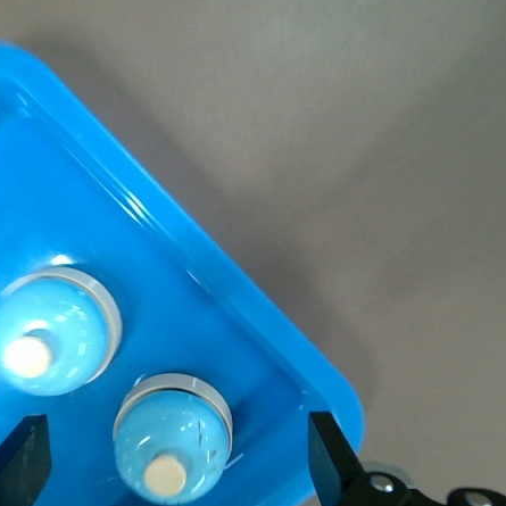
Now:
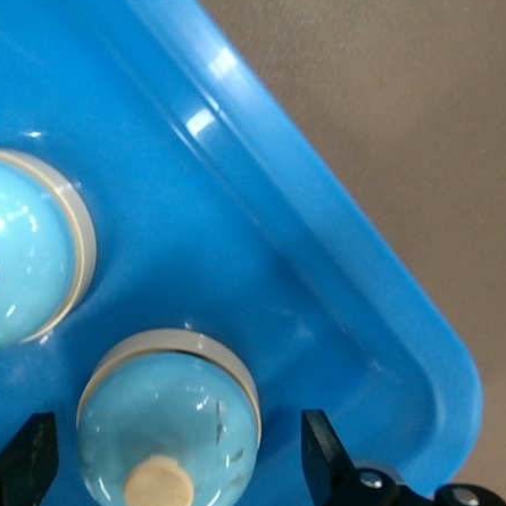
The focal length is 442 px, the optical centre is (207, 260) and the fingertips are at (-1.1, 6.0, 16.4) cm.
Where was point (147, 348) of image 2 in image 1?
[158, 387]
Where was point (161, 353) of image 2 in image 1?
[166, 390]
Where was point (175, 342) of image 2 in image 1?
[176, 383]
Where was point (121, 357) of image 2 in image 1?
[141, 393]
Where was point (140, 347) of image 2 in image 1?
[154, 387]
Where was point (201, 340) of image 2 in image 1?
[194, 381]
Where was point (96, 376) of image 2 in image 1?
[125, 405]
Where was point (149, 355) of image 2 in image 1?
[159, 392]
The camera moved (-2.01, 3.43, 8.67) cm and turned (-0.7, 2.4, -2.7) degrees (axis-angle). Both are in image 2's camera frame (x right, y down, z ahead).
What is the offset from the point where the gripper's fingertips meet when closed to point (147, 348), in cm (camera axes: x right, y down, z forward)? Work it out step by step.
Same point in image 1: (158, 387)
Lens distortion: small
Without the rotation = (158, 387) rotated by (0.7, -2.4, 2.7) degrees = (134, 379)
Parallax in y = 379 - 348 = 31 px
Pixels from centre = 379 - 260 = 119 px
Depth = (focal length · move down - pixels from centre · move ahead) / parallax = (442 · 3.43 - 119 · 8.67) / 31 = (1516.06 - 1031.73) / 31 = 484.33 / 31 = 15.6 cm
Right of the camera = (x - centre x) · depth / focal length = (147 - 207) · 15.6 / 442 = -2.1 cm
Down from the camera = (y - centre y) · depth / focal length = (348 - 260) · 15.6 / 442 = 3.1 cm
Offset = (right, down, depth) - fingertips = (-2.1, 3.1, 15.6) - (-1.1, 6.0, 16.4) = (-1.0, -2.9, -0.8) cm
Is that point where the fingertips would close? no
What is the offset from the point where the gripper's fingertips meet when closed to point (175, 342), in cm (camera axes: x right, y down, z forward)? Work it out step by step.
Same point in image 1: (176, 383)
Lens distortion: small
Without the rotation = (176, 383) rotated by (0.7, -2.4, 2.7) degrees = (152, 376)
Parallax in y = 376 - 342 = 34 px
Pixels from centre = 376 - 260 = 116 px
Depth = (focal length · move down - pixels from centre · move ahead) / parallax = (442 · 3.43 - 116 · 8.67) / 34 = (1516.06 - 1005.72) / 34 = 510.34 / 34 = 15.0 cm
Right of the camera = (x - centre x) · depth / focal length = (175 - 207) · 15.0 / 442 = -1.1 cm
Down from the camera = (y - centre y) · depth / focal length = (342 - 260) · 15.0 / 442 = 2.8 cm
Offset = (right, down, depth) - fingertips = (-1.1, 2.8, 15.0) - (-1.1, 6.0, 16.4) = (0.0, -3.2, -1.4) cm
Is that point where the fingertips would close? no
